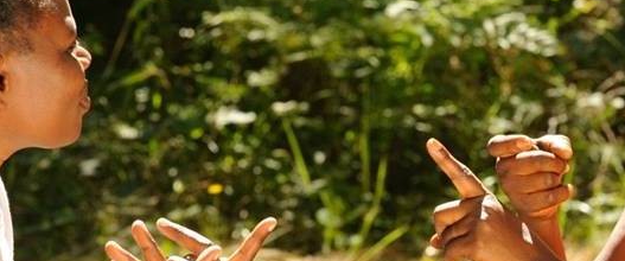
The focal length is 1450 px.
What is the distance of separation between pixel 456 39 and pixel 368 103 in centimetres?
52

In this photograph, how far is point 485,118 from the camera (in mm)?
6365

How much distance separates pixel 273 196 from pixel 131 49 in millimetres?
1246

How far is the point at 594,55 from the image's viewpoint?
21.7 feet

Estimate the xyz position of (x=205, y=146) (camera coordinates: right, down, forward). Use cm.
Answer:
(-47, 7, 637)

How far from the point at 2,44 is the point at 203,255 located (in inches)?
19.0

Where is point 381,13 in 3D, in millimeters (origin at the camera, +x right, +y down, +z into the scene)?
(302, -513, 6379)

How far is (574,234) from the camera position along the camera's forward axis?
18.9 feet

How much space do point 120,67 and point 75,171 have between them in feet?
3.75

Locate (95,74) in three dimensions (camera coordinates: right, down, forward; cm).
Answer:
(-101, -26, 678)

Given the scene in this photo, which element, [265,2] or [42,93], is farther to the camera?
[265,2]

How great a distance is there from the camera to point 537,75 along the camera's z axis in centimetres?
641

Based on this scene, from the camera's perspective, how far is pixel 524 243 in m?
2.47

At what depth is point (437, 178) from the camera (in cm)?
639

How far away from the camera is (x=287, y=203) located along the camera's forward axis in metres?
6.07

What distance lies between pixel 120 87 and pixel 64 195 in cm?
92

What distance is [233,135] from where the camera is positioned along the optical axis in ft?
20.9

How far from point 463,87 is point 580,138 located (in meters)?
0.59

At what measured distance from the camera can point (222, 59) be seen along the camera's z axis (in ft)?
22.1

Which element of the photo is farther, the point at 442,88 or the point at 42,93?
the point at 442,88
